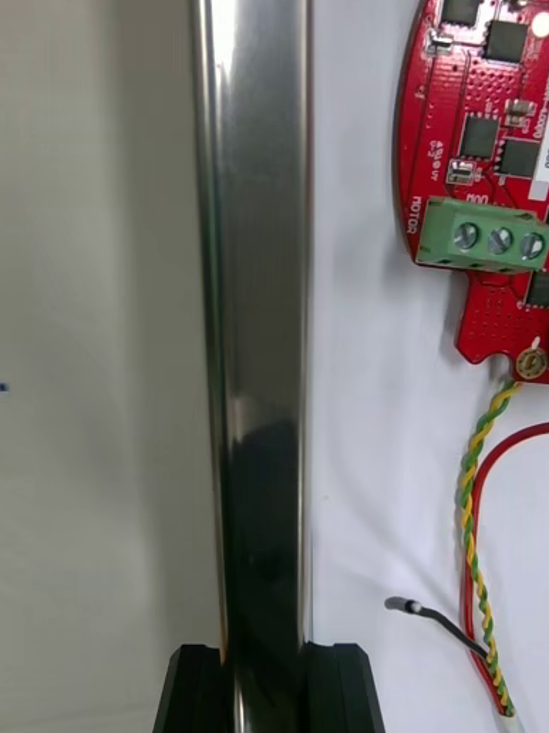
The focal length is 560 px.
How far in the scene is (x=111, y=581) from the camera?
0.15 metres

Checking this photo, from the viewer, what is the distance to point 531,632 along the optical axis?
177 mm

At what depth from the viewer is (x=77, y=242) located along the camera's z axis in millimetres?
124

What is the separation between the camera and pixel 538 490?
0.16m

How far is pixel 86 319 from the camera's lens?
12.9cm

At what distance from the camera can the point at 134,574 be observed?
150 millimetres

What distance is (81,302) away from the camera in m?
0.13

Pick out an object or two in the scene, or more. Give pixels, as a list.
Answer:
- thin black cable (447, 622)
